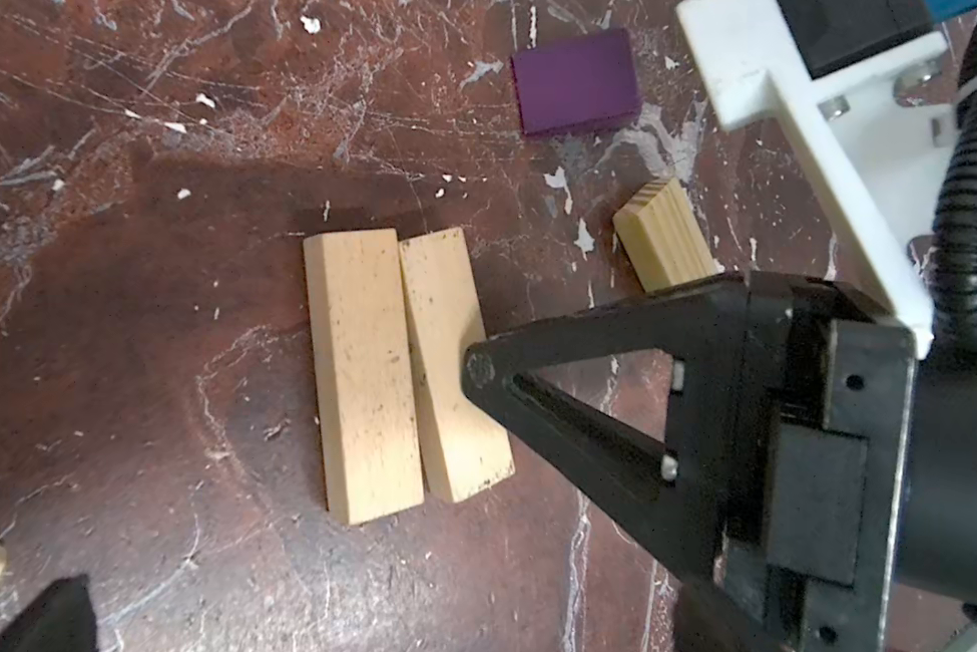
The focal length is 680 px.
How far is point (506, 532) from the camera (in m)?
0.23
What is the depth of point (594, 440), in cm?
18.9
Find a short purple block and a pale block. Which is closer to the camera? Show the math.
Short purple block: at (578, 90), depth ≈ 24.3 cm
Pale block: at (465, 441), depth ≈ 20.3 cm
Compare the depths: 20.3 < 24.3
Closer to the camera: pale block
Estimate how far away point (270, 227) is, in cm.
19.7
